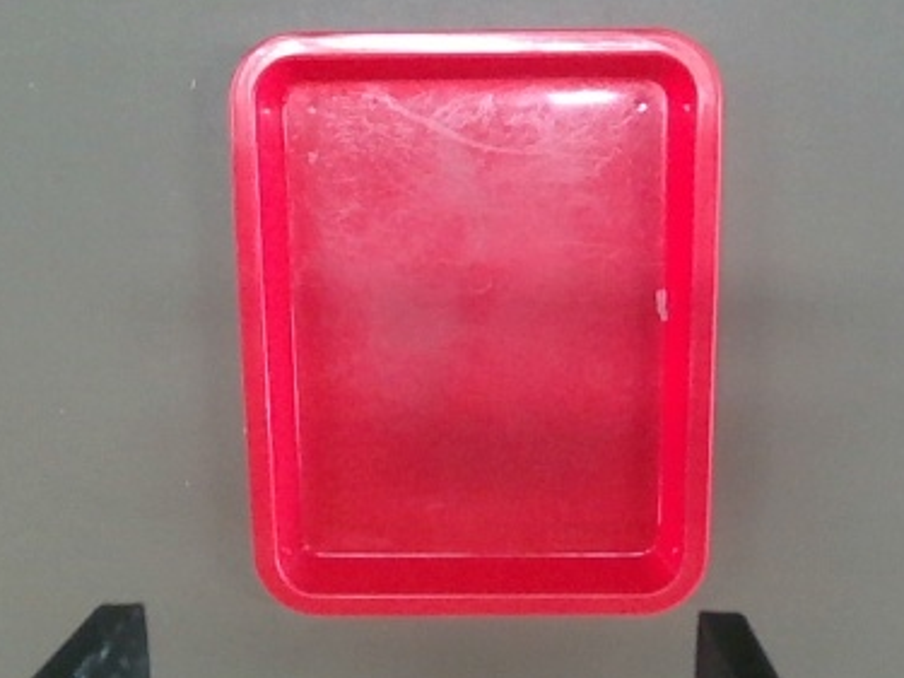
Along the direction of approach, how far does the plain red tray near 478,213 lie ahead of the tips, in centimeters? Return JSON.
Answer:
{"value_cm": 39}
